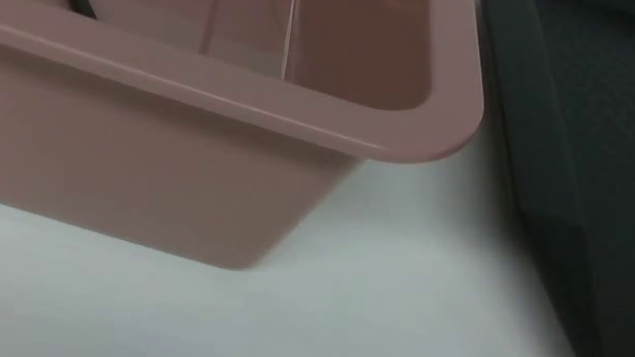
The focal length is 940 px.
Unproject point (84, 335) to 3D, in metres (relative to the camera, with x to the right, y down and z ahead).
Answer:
(-0.064, 0.043, 0.252)

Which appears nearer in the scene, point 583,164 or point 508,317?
point 508,317

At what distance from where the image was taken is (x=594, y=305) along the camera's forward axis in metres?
0.312

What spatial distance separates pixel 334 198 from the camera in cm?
33.6

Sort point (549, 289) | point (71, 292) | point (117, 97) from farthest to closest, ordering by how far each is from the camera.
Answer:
1. point (549, 289)
2. point (71, 292)
3. point (117, 97)

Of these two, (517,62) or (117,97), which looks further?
(517,62)

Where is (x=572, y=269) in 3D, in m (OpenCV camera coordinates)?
(0.082, 0.030, 0.317)

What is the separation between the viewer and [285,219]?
0.260m

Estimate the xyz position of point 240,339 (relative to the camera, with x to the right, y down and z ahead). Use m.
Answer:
(-0.022, 0.047, 0.273)

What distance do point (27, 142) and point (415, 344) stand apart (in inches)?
5.32

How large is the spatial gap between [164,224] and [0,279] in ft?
0.160

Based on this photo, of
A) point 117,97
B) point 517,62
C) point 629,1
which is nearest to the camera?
point 117,97

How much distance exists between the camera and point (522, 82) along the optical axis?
1.250ft

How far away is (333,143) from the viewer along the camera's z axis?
21.7cm

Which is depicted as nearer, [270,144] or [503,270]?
[270,144]

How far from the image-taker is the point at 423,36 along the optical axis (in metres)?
0.267

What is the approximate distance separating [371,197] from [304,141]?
0.119m

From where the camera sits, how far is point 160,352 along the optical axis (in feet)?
0.848

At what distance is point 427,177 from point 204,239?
0.117 m

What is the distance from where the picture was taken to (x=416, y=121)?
22.9 cm

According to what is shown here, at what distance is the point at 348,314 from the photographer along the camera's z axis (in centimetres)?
29.7

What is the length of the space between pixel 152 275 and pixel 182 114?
2.79 inches
